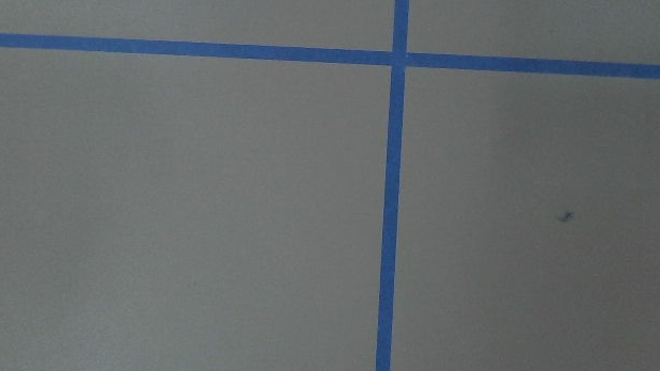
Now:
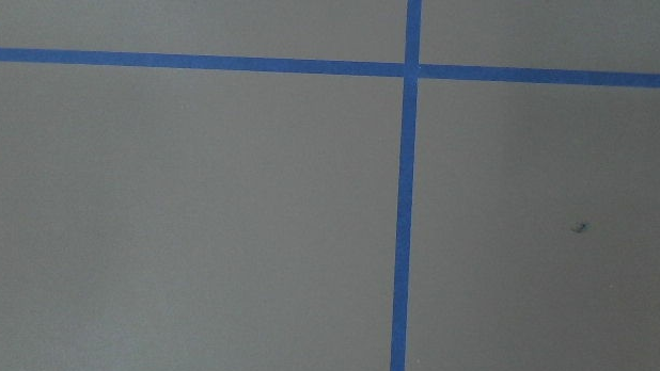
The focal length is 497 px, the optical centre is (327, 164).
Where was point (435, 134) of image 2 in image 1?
[422, 123]
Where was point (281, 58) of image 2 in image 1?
[268, 45]
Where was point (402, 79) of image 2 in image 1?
[389, 68]
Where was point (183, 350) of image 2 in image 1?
[167, 340]
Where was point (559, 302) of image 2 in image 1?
[544, 291]
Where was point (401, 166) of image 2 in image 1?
[388, 155]
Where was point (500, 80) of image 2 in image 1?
[487, 69]
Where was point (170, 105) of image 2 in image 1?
[155, 92]
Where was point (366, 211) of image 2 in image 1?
[353, 200]
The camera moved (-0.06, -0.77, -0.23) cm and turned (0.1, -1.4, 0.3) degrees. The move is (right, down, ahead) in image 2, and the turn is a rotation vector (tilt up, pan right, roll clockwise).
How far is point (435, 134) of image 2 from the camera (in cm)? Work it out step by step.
In image 1: (422, 123)
Lens distortion: small
With the camera's turn undone = (422, 123) rotated by (-0.1, 1.4, -0.3) degrees = (434, 123)
Disparity in y = 123 - 134 = -11 px
Pixels from centre = 123 - 164 = -41 px
Depth = (focal length · move down - pixels from centre · move ahead) / disparity = (497 · (-0.77) - (-41) · (-0.23)) / (-11) = (-382.69 - 9.43) / (-11) = -392.12 / (-11) = 35.6 cm
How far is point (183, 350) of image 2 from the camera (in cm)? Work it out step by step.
In image 1: (167, 340)
Lens distortion: small
With the camera's turn undone = (167, 340) rotated by (-0.1, 1.4, -0.3) degrees = (181, 340)
Disparity in y = 340 - 350 = -10 px
Pixels from centre = 340 - 164 = 176 px
Depth = (focal length · move down - pixels from centre · move ahead) / disparity = (497 · (-0.77) - 176 · (-0.23)) / (-10) = (-382.69 - (-40.48)) / (-10) = -342.21 / (-10) = 34.2 cm
